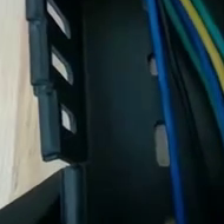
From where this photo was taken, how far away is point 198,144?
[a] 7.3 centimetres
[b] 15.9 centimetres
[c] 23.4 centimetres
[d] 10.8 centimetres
[d] 10.8 centimetres
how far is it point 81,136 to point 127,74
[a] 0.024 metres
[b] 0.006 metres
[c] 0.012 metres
[a] 0.024 metres
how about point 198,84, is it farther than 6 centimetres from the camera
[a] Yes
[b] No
[a] Yes
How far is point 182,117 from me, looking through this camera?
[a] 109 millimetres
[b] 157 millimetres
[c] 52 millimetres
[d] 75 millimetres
[a] 109 millimetres
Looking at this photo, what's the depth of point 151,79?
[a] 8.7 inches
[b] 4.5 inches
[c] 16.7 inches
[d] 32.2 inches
[b] 4.5 inches
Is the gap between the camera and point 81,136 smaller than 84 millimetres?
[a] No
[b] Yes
[a] No
